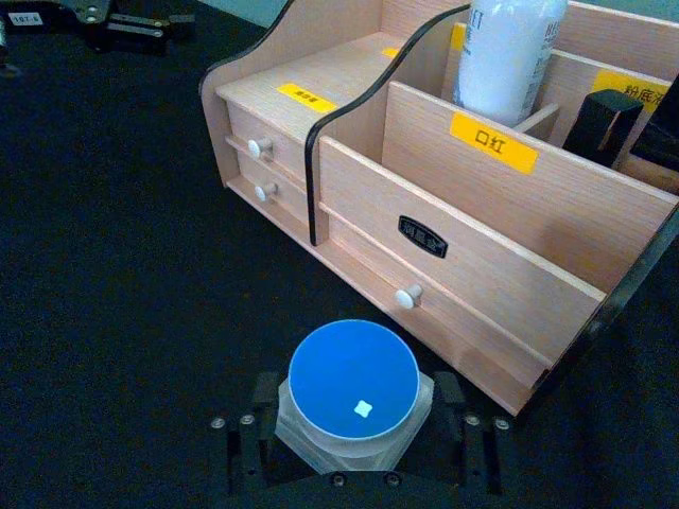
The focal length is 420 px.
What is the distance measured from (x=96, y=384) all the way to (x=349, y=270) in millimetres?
161

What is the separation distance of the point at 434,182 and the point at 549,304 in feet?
0.379

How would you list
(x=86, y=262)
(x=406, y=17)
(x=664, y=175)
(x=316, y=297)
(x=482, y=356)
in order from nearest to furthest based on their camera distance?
1. (x=664, y=175)
2. (x=482, y=356)
3. (x=316, y=297)
4. (x=86, y=262)
5. (x=406, y=17)

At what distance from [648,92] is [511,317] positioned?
0.438ft

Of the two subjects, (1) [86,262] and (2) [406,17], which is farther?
(2) [406,17]

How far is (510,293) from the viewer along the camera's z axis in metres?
0.185

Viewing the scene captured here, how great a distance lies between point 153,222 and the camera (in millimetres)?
321

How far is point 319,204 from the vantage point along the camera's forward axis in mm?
264

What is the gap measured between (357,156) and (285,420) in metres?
0.134

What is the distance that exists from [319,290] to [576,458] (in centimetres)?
16.5

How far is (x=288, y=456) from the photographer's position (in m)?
0.201

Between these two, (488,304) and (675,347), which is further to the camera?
(675,347)

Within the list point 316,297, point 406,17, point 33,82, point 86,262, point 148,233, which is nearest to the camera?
point 316,297

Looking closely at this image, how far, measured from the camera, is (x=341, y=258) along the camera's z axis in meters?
0.284

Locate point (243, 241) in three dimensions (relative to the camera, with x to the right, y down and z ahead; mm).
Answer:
(-68, -10, 305)

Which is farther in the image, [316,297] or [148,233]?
[148,233]

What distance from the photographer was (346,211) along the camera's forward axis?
25.0 cm

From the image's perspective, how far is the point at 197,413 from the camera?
0.714 feet

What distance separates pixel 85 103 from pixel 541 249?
0.479m

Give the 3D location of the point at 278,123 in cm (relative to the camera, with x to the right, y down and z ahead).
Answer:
(-3.6, -8.2, 25.9)

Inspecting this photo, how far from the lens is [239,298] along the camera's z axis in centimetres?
26.9

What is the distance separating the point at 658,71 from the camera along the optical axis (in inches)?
9.48

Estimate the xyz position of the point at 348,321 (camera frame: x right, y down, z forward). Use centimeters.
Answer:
(0.5, 3.0, 18.9)
